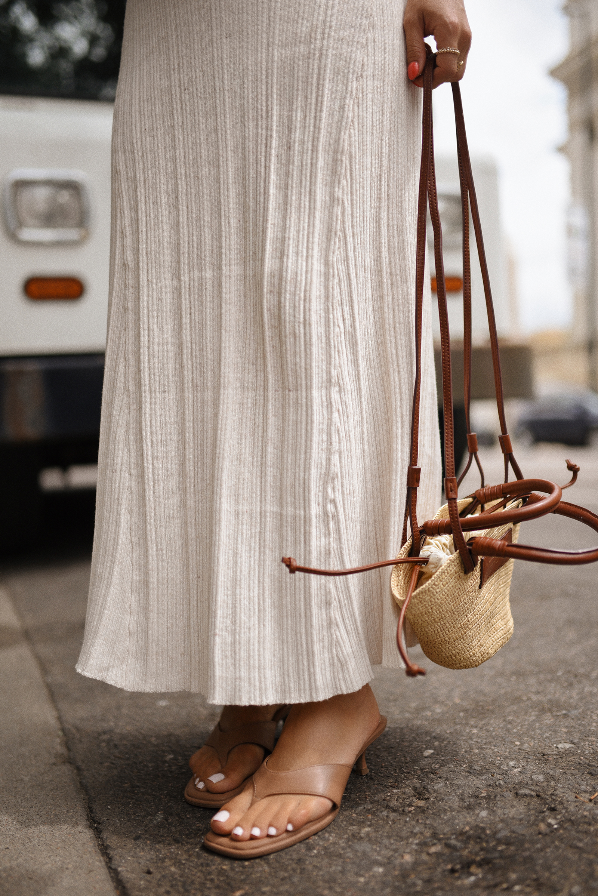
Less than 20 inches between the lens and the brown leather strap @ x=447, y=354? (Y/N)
N
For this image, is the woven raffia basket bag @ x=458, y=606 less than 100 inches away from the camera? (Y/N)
Y
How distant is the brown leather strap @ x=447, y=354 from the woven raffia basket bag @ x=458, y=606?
9 inches
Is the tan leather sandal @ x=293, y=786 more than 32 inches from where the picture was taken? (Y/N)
Y
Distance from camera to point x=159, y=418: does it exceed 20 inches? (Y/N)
Y
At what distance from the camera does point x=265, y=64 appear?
45 inches
